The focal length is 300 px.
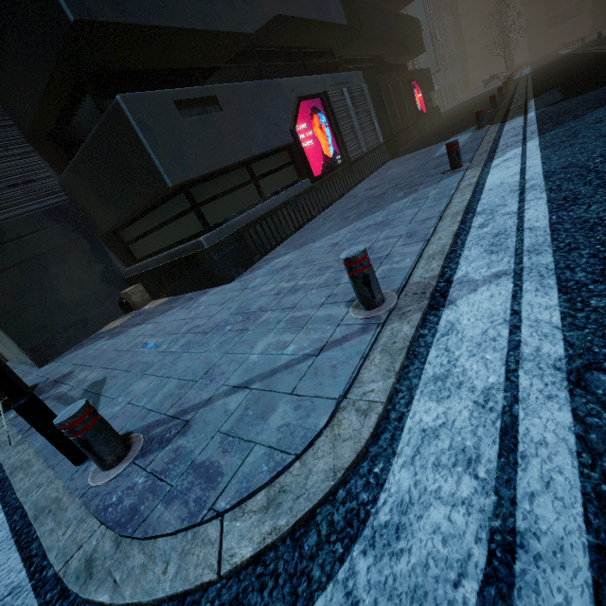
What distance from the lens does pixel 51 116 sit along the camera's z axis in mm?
6621

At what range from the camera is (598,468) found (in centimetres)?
113

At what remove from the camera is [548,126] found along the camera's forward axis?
244 inches

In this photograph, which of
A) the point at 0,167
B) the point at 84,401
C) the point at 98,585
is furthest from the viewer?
the point at 0,167

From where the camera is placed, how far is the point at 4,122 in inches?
265

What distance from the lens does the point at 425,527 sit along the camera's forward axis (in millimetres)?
1202

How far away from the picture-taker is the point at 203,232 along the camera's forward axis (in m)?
6.27

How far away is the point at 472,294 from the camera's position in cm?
241

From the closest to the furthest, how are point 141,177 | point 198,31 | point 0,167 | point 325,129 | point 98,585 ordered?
point 98,585 < point 141,177 < point 198,31 < point 0,167 < point 325,129

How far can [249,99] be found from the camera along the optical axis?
7.01 meters

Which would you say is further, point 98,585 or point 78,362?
point 78,362

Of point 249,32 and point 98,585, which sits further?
point 249,32

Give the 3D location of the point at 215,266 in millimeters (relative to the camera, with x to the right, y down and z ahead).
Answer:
(-1721, -716, 5953)

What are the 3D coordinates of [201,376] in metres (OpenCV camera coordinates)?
(-1.03, 0.74, 3.07)

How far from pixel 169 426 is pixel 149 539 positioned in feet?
3.05

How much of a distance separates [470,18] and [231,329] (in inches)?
4349

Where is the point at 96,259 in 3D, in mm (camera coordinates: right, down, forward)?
(-5369, -1118, 7863)

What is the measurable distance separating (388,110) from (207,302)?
572 inches

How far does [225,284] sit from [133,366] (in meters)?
2.42

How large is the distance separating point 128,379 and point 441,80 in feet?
175

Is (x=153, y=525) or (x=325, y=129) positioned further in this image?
(x=325, y=129)

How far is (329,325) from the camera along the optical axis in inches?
112

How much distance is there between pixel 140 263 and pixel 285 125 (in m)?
5.14
